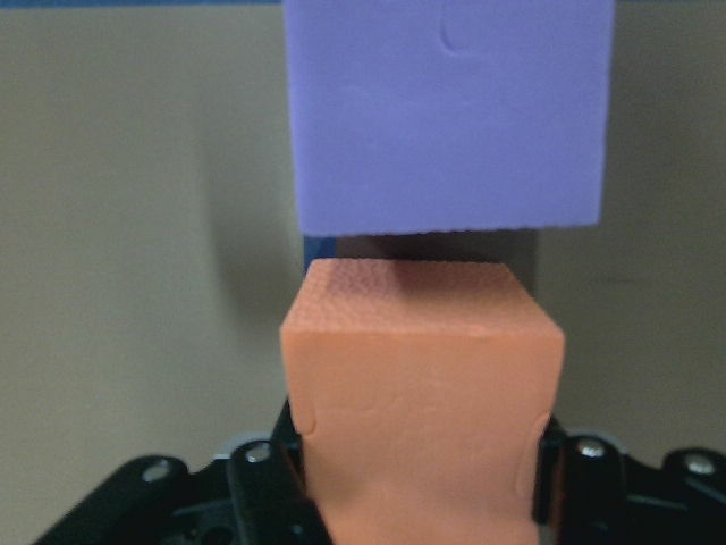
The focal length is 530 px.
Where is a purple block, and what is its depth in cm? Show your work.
Position in the image: (445, 114)
Endpoints: (292, 118), (606, 118)
Size in the image = 606 − 292 = 314 px
Real size ≈ 5.7 cm
Distance from the camera = focal length × real size ÷ size in the image = 530 × 5.7 ÷ 314 = 9.6 cm
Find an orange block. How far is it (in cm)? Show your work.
Position in the image: (422, 363)
Endpoints: (290, 401), (553, 401)
Size in the image = 553 − 290 = 263 px
Real size ≈ 5.6 cm
Distance from the camera = focal length × real size ÷ size in the image = 530 × 5.6 ÷ 263 = 11.3 cm
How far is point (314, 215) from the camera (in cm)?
10.2
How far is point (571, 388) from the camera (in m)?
0.17
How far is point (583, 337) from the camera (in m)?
0.17
